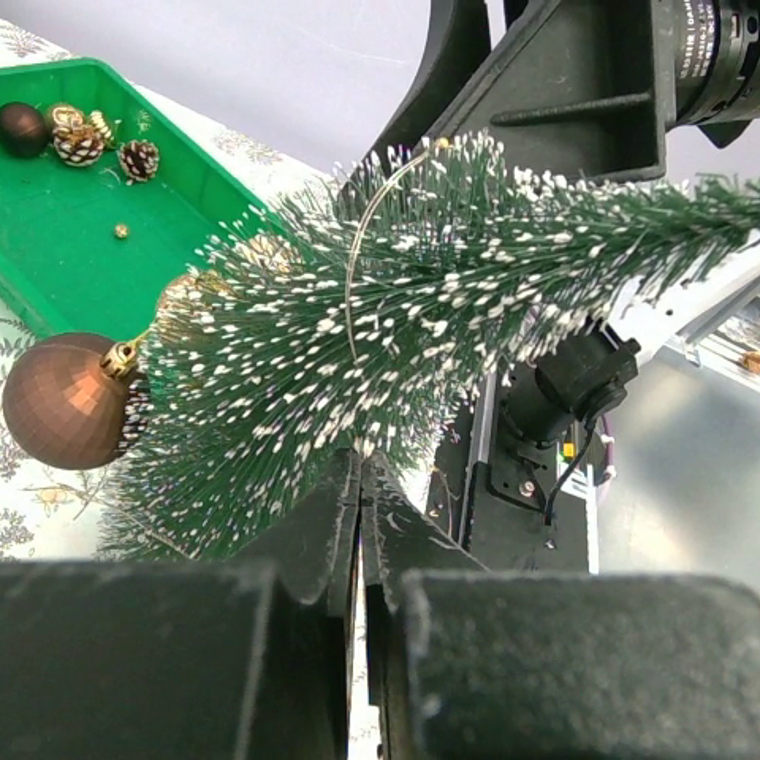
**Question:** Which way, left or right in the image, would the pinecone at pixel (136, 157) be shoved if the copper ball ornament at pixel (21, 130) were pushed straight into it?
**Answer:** right

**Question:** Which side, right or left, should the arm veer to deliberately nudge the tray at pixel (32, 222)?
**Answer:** left

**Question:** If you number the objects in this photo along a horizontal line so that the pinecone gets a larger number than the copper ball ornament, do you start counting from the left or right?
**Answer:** left

